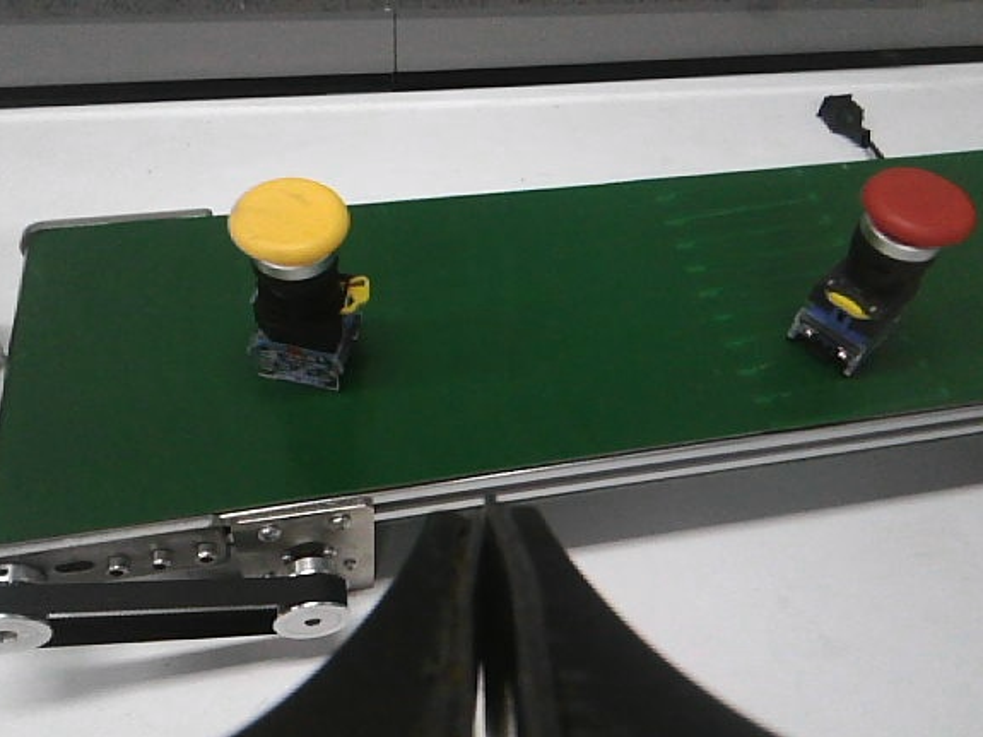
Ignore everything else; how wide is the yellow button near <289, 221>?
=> 38 mm
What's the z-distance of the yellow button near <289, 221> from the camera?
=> 270 mm
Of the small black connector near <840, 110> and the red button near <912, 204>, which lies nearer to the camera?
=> The red button
